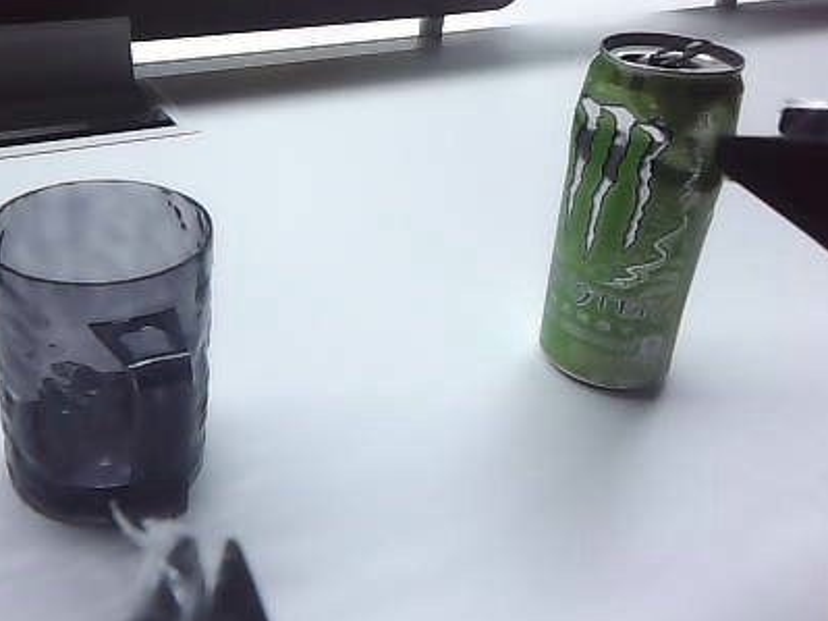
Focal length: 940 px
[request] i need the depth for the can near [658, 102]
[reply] 34.1 cm.
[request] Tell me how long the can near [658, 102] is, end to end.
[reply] 14.7 cm.
